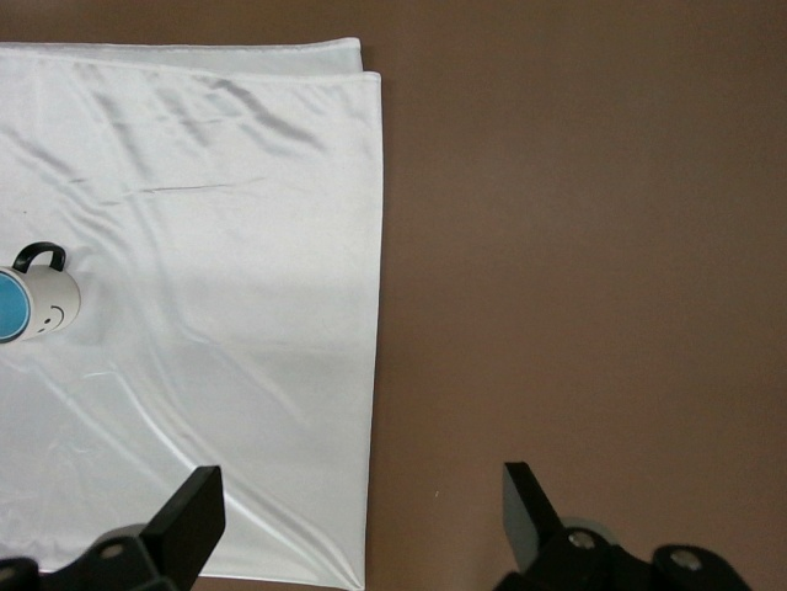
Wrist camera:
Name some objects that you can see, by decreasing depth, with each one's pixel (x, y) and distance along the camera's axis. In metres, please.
1. white cloth: [215, 213]; 0.596 m
2. white mug: [35, 301]; 0.542 m

